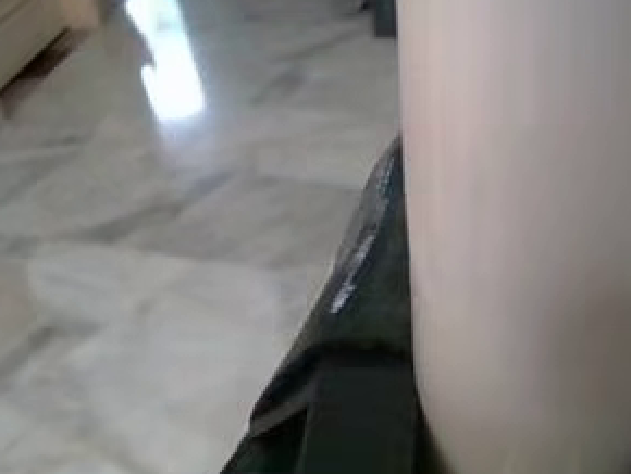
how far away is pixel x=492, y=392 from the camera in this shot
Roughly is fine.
6 cm.
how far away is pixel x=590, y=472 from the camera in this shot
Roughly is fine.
7 cm.
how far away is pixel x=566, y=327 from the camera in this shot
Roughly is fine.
6 cm.
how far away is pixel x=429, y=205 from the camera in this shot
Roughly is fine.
6 cm.
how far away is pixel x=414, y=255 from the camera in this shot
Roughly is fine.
6 cm.
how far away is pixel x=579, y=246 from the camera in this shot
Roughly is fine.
6 cm.
